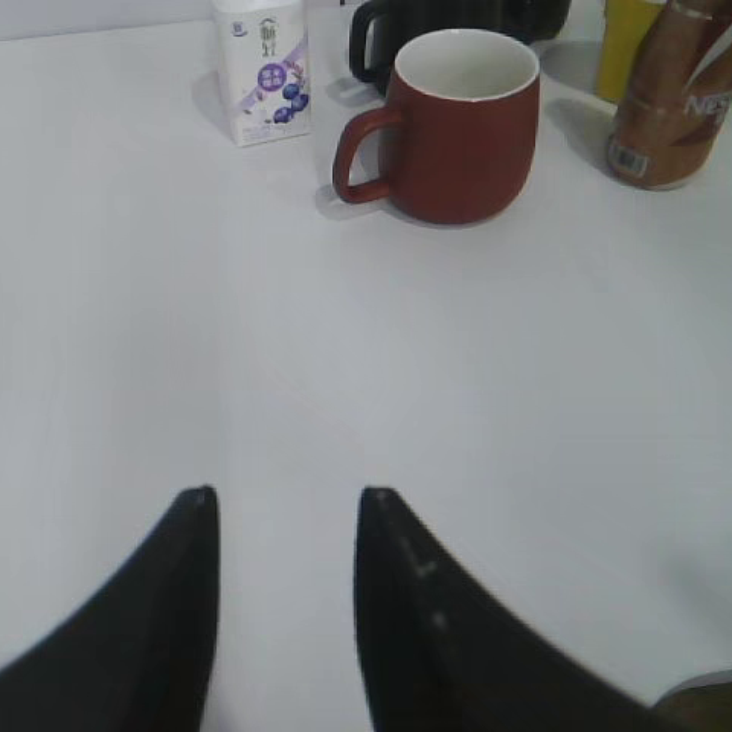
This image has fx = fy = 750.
Quick one: fingertip distance to the bottle at column 688, row 64, in cm? Leave out the unit. Answer: 40.3
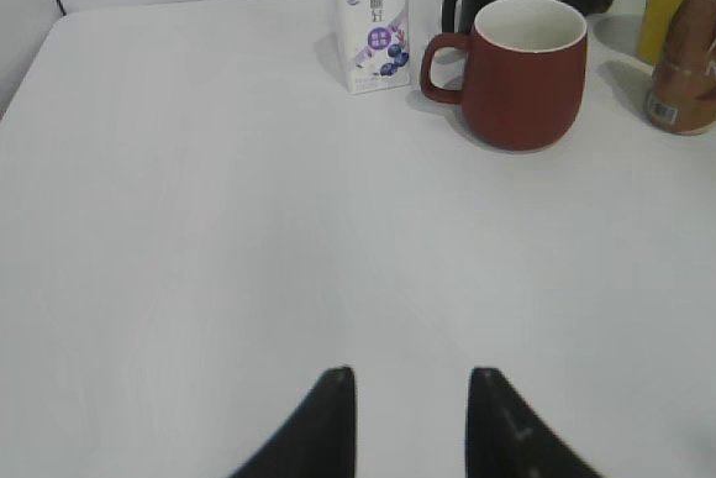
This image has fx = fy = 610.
Quick one: fingertip distance to the bottle at column 711, row 29, in cm? Leave out the unit. Answer: 39.9
